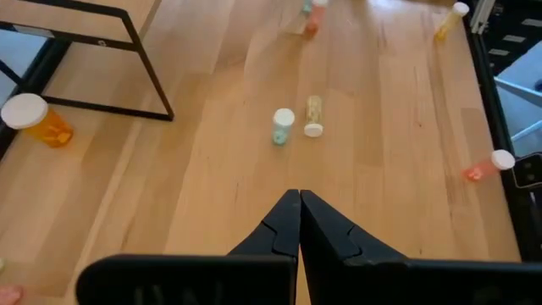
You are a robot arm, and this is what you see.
How far forward, along the gripper's axis, is the pink-red bottle at pixel (x=500, y=162) from the tips of the jaws?
=> approx. 241 mm
left/right distance from the fingertips to the orange bottle at pixel (x=29, y=115)
=> left 300 mm
Must the end effector translate rightward to align with the pink-red bottle at pixel (x=500, y=162)? Return a boolean.
=> true
Along the direction of approach, how far does the orange bottle at pixel (x=29, y=115) lie ahead of the tips?
=> approx. 221 mm
